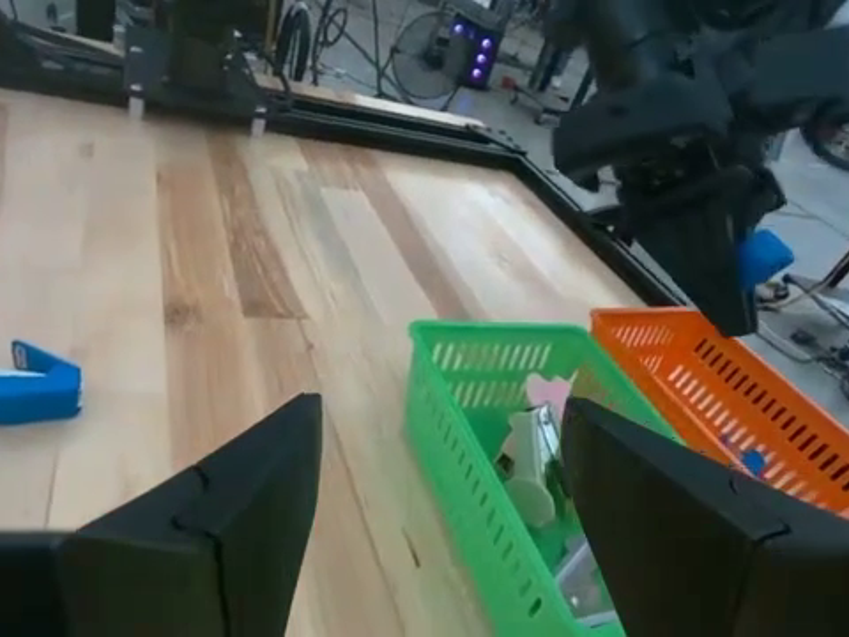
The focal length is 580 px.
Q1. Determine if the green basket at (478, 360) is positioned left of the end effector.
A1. Nope

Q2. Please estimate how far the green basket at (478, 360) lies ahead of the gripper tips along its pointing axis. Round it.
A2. Around 18 cm forward.

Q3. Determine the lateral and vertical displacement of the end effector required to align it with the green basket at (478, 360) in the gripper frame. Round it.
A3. Shift 3 cm right and 7 cm down.

